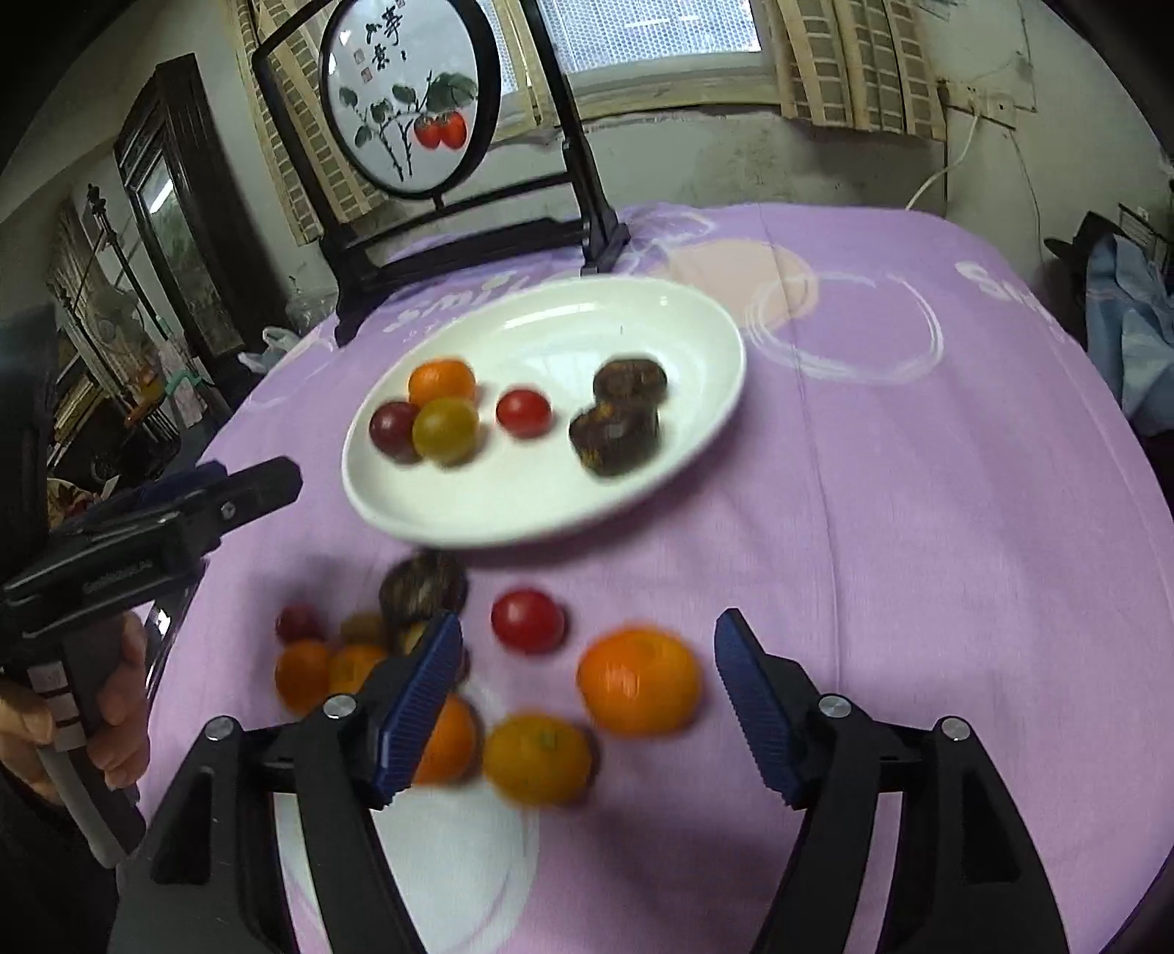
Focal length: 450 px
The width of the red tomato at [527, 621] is 3 cm.
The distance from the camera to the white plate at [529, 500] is 23 cm.
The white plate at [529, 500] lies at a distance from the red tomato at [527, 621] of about 8 cm.
